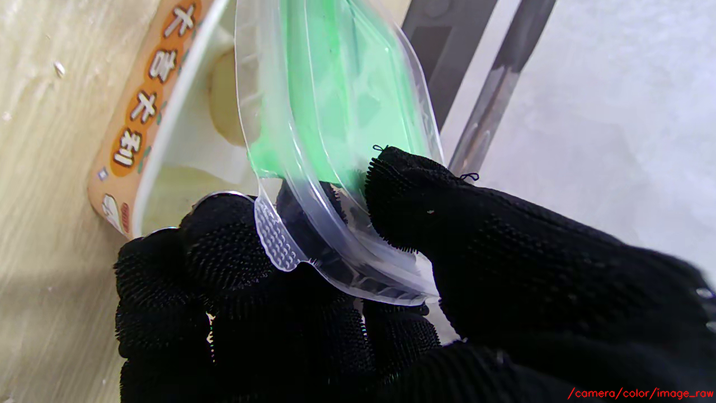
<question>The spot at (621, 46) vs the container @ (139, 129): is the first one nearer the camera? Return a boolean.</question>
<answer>false</answer>
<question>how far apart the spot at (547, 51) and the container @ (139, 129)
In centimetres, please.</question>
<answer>42.8 cm</answer>
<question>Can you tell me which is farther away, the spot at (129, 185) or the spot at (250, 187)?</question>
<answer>the spot at (250, 187)</answer>
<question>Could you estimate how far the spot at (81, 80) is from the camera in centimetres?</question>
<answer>13.7 cm</answer>
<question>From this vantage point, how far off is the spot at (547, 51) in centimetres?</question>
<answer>36.2 cm</answer>
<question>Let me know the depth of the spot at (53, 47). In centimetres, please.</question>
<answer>12.5 cm</answer>
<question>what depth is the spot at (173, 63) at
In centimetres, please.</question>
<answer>13.5 cm</answer>
